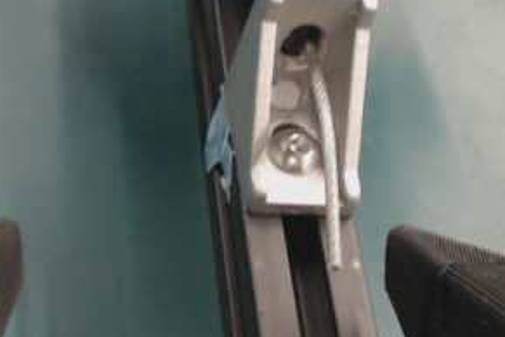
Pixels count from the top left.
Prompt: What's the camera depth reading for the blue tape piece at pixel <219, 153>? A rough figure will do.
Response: 0.20 m

